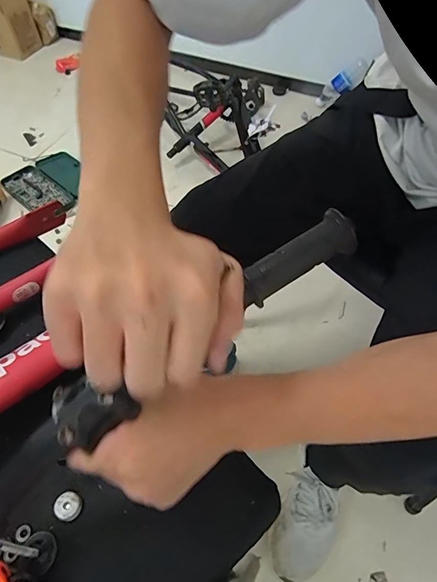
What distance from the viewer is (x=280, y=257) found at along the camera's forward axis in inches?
10.91

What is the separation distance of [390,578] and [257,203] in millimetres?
671

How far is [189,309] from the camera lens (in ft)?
0.59

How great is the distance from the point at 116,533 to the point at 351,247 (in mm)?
294

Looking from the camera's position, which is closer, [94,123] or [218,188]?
[94,123]

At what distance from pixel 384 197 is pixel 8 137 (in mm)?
1375

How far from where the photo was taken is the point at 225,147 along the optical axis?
1352mm

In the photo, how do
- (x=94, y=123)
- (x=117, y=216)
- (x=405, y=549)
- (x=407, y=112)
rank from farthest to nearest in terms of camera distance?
(x=405, y=549), (x=407, y=112), (x=94, y=123), (x=117, y=216)

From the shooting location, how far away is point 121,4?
295mm

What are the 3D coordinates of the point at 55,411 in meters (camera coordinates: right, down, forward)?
(-0.097, 0.072, 0.233)

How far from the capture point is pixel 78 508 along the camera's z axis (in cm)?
32.9

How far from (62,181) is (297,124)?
894 millimetres

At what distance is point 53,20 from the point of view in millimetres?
1714

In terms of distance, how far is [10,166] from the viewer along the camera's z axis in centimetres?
131.3

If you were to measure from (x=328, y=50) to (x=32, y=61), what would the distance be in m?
1.28

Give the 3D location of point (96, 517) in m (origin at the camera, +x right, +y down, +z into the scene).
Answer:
(-0.102, 0.190, 0.328)

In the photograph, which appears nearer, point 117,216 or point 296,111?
point 117,216

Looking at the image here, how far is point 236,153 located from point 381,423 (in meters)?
1.20

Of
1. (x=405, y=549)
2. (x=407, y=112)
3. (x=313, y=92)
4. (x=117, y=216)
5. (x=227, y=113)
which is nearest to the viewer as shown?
(x=117, y=216)

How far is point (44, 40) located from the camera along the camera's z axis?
1.74 m

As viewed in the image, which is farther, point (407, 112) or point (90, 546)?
point (407, 112)

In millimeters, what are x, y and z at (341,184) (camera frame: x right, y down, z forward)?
(159, -138, 504)

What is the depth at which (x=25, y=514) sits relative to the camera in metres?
0.33
